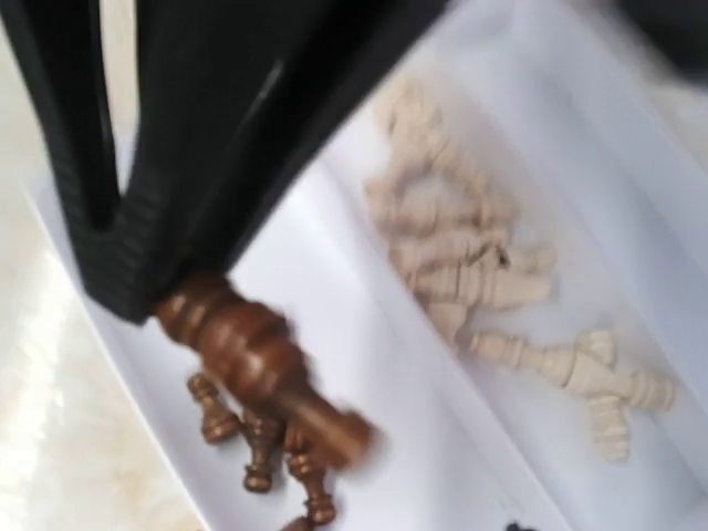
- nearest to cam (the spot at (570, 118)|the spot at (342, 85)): The spot at (342, 85).
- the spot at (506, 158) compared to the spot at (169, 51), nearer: The spot at (169, 51).
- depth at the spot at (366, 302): 9 inches.
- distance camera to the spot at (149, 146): 3 inches.
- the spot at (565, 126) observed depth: 11 inches.
